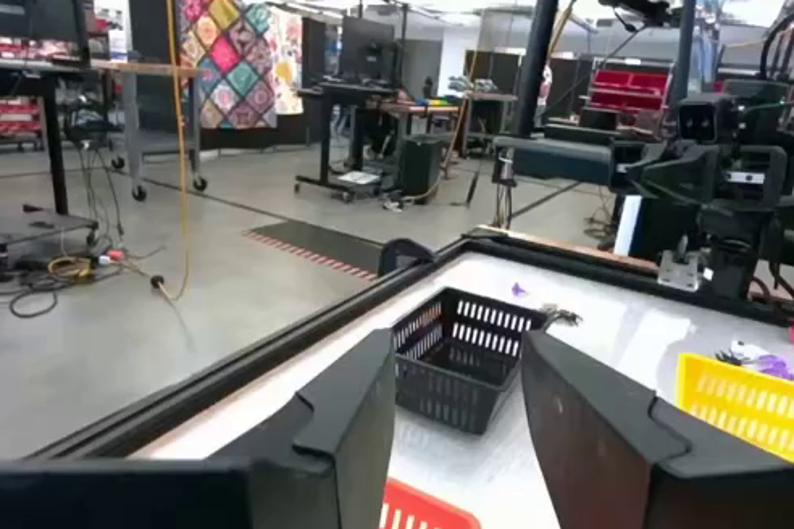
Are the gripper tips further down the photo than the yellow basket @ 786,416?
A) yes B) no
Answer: B
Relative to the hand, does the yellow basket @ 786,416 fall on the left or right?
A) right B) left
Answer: A
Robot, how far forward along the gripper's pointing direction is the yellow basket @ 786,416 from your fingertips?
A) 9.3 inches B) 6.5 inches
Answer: A
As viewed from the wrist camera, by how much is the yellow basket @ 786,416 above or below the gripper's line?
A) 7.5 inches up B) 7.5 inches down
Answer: B
